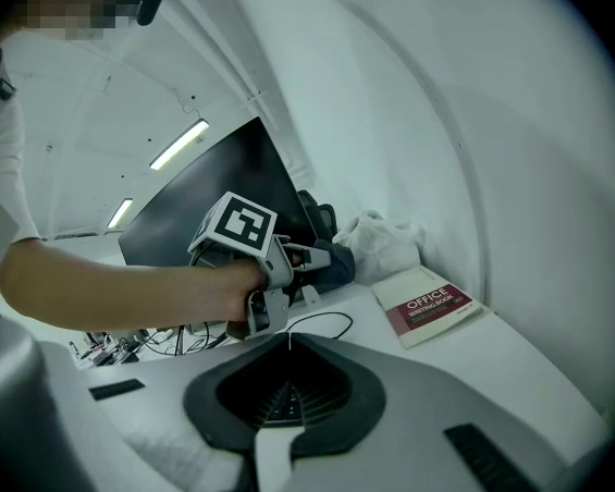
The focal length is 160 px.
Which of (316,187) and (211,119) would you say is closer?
(211,119)

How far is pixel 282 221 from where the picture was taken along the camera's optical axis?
31.3cm

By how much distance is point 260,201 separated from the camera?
30.9 cm

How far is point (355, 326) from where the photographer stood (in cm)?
30.1

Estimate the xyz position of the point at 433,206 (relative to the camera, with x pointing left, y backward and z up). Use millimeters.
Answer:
(-264, -298, 83)

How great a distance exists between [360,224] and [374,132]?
10.71 inches

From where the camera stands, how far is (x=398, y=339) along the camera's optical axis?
227 mm

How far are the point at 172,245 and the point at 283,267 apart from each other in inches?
14.02

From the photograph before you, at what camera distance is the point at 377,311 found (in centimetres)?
31.1

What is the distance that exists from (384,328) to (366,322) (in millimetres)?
41

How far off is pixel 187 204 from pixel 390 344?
1.617ft

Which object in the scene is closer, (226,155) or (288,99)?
(226,155)

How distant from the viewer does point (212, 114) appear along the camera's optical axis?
1.991m

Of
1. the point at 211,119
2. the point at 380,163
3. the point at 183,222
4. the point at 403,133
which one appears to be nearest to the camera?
the point at 403,133

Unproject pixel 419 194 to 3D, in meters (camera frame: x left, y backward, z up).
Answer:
(-0.258, -0.336, 0.119)

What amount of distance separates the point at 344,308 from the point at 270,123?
320.9 cm

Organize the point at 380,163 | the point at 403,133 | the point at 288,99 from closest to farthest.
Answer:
1. the point at 403,133
2. the point at 380,163
3. the point at 288,99

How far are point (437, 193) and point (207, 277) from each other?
0.396 meters

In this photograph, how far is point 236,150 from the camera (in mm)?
297

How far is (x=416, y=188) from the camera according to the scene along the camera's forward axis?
341 mm

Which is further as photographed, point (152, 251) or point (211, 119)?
point (211, 119)

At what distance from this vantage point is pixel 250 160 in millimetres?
299

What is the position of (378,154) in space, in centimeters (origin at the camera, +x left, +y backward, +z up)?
(-22.0, -45.5, 28.1)
